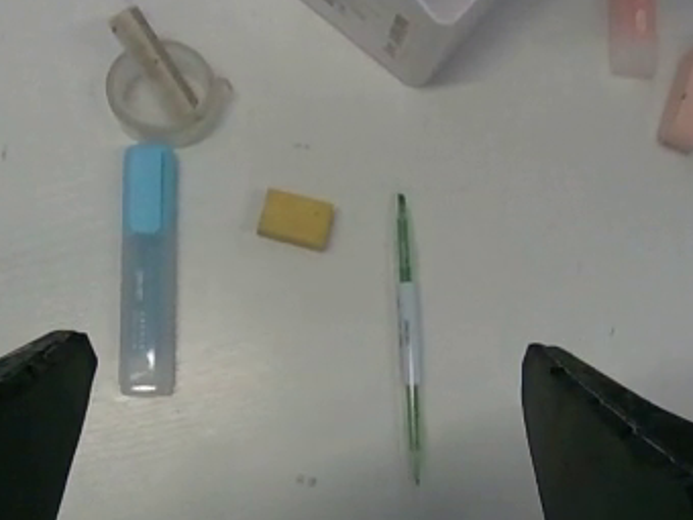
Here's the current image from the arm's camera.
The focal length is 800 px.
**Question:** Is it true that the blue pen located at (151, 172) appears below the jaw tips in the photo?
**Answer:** no

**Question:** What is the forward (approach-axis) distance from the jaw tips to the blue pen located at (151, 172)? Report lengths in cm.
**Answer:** 18.6 cm

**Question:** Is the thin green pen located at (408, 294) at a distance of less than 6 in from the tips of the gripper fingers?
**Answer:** no

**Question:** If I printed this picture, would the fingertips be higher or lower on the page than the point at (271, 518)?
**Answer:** higher

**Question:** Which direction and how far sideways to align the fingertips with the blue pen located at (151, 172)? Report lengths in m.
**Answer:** left 0.080 m

